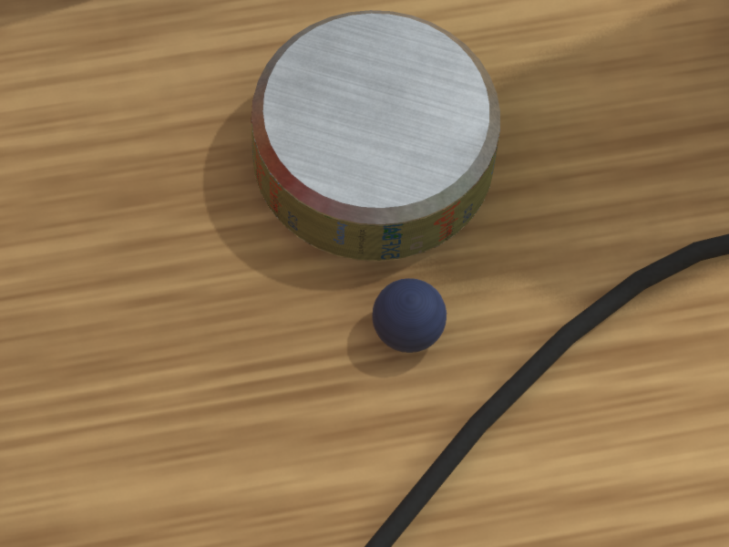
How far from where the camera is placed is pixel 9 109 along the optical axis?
0.795 m

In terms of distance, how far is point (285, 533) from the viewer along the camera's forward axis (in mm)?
726

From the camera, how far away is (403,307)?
2.418ft

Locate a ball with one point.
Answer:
[409, 315]

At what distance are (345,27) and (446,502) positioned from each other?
168 millimetres

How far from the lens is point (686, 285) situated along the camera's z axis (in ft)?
2.530

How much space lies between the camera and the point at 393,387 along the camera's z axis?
0.751m

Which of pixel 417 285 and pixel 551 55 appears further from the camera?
pixel 551 55

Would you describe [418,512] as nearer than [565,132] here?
Yes

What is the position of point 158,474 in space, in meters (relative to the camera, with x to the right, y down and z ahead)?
(-0.068, 0.066, 0.734)

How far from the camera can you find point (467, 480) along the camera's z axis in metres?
0.736

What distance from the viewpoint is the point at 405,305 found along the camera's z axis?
737 mm

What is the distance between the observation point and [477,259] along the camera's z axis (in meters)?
0.774

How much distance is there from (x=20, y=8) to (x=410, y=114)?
0.517ft

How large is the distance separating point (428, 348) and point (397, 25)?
0.371ft

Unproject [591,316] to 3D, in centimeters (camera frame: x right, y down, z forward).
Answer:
(7.7, 1.5, 75.7)
